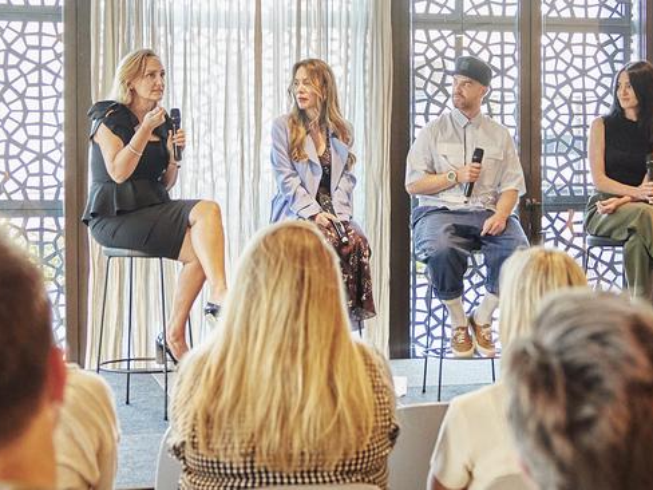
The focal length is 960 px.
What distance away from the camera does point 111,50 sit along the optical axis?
4.68 meters

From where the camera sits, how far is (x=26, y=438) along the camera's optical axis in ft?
3.14

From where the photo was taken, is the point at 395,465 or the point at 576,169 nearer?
the point at 395,465

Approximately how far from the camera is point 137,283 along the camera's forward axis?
468 cm

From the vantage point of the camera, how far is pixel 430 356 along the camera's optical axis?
5.00 metres

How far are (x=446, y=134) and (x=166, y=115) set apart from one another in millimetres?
1276

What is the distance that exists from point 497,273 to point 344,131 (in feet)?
2.96

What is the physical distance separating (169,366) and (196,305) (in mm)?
407

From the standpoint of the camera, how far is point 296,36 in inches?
190

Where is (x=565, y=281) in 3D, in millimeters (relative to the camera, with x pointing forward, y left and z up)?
(1924, -481, -74)

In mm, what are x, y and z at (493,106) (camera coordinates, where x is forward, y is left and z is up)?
(5137, -893, 742)

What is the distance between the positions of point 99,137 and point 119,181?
0.20 metres

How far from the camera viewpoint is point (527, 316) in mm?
1905

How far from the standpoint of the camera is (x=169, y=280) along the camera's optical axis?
4727 mm

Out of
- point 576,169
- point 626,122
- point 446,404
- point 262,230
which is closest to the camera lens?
point 262,230

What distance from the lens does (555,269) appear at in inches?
76.0

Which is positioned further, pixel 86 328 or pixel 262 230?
pixel 86 328

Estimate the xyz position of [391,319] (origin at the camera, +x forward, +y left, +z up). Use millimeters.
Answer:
(5034, -340, -389)

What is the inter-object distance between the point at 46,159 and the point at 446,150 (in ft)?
6.39

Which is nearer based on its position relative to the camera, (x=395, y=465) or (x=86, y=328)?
(x=395, y=465)

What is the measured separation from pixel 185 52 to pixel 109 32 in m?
0.37

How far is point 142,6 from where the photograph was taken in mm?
4692

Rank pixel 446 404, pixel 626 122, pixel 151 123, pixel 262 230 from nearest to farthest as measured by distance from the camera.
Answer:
1. pixel 262 230
2. pixel 446 404
3. pixel 151 123
4. pixel 626 122
